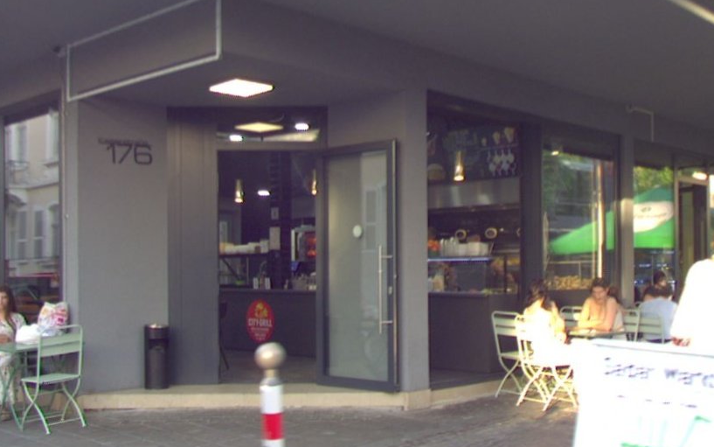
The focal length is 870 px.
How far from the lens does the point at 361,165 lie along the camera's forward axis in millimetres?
8665

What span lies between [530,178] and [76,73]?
5.07 meters

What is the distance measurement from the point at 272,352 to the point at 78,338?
16.1ft

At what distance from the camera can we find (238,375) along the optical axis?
9903 mm

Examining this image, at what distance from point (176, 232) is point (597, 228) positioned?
1119cm

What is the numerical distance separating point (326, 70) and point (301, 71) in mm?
217

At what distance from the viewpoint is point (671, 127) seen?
41.1 feet

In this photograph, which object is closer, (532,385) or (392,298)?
(392,298)

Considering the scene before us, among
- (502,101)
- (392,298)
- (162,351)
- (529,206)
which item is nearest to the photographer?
(392,298)

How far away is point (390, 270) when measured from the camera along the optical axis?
828 cm

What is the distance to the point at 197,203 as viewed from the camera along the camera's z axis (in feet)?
29.1

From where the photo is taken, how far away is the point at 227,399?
8108 mm

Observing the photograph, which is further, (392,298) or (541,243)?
(541,243)

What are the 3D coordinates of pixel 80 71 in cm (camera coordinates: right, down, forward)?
(-258, -138, 817)

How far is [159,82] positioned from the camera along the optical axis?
7872 millimetres

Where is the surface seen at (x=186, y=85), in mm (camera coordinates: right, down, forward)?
(-1545, -1217, 7961)

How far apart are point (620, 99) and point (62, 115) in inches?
270

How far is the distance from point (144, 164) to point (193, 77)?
1425mm

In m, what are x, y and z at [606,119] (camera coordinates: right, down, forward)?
(3.16, -1.27, 11.13)

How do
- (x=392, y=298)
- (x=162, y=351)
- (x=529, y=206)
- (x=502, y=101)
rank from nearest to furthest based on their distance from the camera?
(x=392, y=298) < (x=162, y=351) < (x=502, y=101) < (x=529, y=206)

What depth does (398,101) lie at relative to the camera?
835 centimetres

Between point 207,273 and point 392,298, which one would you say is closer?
point 392,298

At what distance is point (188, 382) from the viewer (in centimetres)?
880
